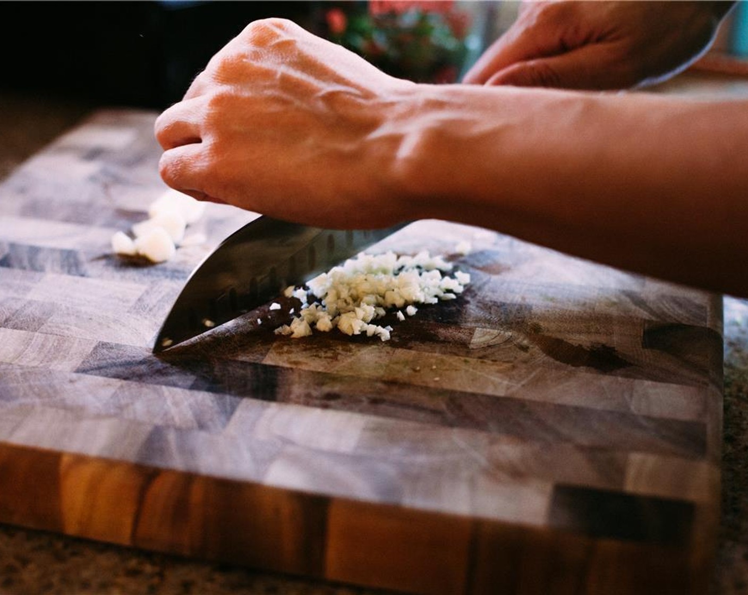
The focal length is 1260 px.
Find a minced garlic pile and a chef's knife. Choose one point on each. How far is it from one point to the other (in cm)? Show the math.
Minced garlic pile: pixel (371, 293), depth ~ 53.8 cm
Chef's knife: pixel (256, 272), depth ~ 52.8 cm
Offset across the image ~ 4.9 cm
Depth offset = 53.8 - 52.8 = 1.0 cm
Distance = sqrt(offset across the image**2 + depth offset**2) = sqrt(4.9**2 + 1.0**2) = 5.0 cm
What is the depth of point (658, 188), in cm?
42.7
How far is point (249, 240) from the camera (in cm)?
52.0
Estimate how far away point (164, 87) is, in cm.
76.9
